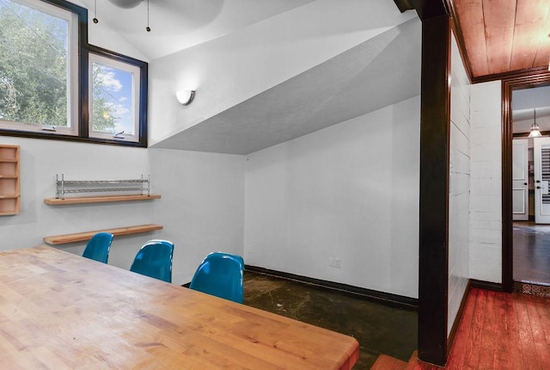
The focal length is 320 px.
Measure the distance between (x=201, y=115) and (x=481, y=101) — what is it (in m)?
3.00

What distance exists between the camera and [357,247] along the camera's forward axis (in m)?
3.99

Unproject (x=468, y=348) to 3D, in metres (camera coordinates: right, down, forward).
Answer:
(1.34, 1.13, 2.20)

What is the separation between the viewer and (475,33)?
244 centimetres

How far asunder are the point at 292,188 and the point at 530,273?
3.01 metres

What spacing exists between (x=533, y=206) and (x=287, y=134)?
24.8ft

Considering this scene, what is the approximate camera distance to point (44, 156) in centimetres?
288

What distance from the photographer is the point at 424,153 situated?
79.4 inches

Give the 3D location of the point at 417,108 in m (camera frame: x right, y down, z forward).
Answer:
(1.59, -0.85, 3.57)

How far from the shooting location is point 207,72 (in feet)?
11.0

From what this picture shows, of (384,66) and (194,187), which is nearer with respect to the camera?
(384,66)

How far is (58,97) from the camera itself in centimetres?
309

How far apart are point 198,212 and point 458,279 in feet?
10.1

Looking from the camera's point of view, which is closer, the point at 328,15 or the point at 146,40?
the point at 328,15

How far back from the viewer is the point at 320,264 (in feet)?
14.0

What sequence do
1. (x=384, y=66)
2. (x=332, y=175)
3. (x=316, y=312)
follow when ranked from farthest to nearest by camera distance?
(x=332, y=175)
(x=316, y=312)
(x=384, y=66)

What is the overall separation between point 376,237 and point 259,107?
2079 mm

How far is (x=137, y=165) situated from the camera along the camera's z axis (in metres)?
3.62

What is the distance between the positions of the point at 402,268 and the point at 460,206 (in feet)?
4.32

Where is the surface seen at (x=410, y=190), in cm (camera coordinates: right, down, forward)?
(155, 6, 365)

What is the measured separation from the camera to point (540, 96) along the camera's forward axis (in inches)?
207

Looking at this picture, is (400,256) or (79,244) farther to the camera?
(400,256)

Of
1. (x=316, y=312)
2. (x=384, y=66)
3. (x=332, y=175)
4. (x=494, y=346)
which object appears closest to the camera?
(x=494, y=346)
